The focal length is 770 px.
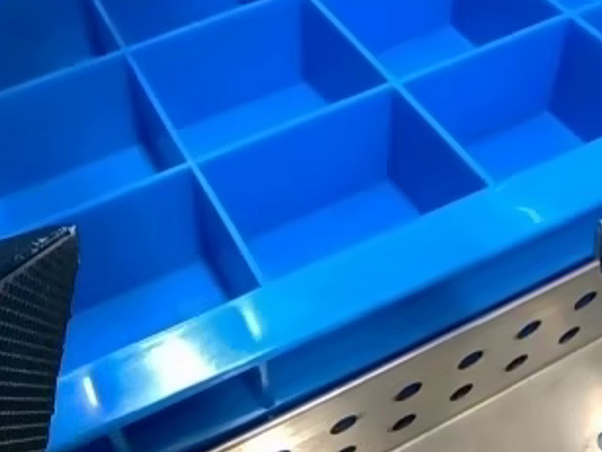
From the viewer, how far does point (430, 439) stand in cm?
18.9

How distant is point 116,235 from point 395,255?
0.244 ft

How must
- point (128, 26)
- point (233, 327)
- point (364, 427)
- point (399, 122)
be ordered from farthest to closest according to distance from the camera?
point (128, 26) > point (399, 122) > point (364, 427) > point (233, 327)

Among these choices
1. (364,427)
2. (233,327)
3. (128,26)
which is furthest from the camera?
(128,26)

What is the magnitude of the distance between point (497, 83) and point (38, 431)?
17.0cm

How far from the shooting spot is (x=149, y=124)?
0.214 metres

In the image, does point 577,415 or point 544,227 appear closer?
point 544,227

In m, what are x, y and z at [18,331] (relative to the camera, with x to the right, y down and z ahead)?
(-0.030, 0.011, 0.081)

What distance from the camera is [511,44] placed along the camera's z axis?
8.31 inches

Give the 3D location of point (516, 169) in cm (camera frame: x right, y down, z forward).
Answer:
(6.2, -1.7, 22.7)

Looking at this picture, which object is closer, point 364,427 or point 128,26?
point 364,427

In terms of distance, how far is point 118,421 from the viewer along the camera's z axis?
0.128 m

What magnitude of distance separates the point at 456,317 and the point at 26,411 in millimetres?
98

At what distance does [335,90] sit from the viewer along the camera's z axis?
0.233 metres

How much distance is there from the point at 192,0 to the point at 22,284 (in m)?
0.197

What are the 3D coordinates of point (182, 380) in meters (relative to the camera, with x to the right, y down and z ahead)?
(-0.020, 0.026, 0.132)

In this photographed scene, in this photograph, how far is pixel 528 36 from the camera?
21.3 cm

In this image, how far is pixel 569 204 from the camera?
0.510ft

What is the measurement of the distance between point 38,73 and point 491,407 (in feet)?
0.568

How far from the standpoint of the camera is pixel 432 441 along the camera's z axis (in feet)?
0.618

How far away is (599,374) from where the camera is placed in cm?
19.7

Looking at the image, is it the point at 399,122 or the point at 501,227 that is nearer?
the point at 501,227
